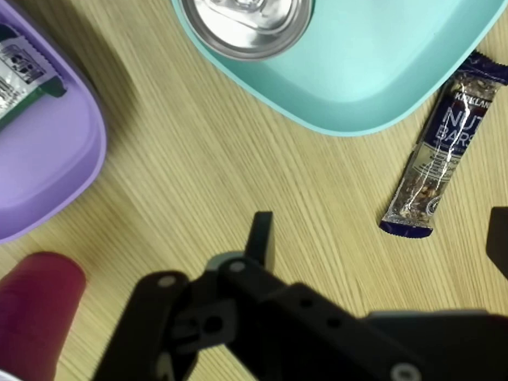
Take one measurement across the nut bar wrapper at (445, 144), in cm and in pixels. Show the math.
Physical size ≈ 15.8 cm
Edges: (396, 234), (491, 61)
Size in the image = √((491 - 396)² + (234 - 61)²) = 197 px
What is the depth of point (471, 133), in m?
0.299
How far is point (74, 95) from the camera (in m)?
0.277
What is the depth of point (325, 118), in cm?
28.4
